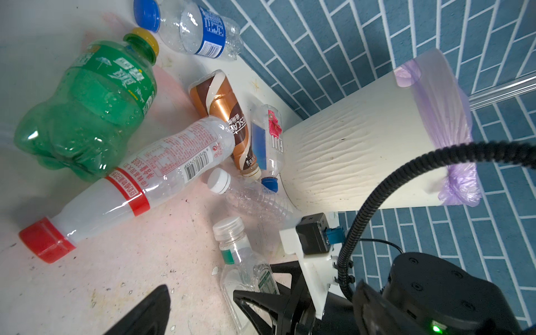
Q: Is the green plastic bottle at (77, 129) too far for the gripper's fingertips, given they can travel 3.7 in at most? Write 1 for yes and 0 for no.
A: 1
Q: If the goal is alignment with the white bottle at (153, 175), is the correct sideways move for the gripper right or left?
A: Left
